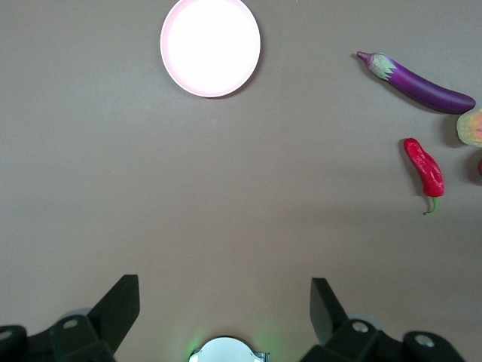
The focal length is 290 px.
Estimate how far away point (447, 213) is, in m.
0.628
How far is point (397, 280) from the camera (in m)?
0.661
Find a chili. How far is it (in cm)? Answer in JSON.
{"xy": [424, 162], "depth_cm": 58.2}
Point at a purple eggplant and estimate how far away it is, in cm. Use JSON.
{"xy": [446, 101], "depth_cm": 55.2}
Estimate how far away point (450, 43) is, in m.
0.566
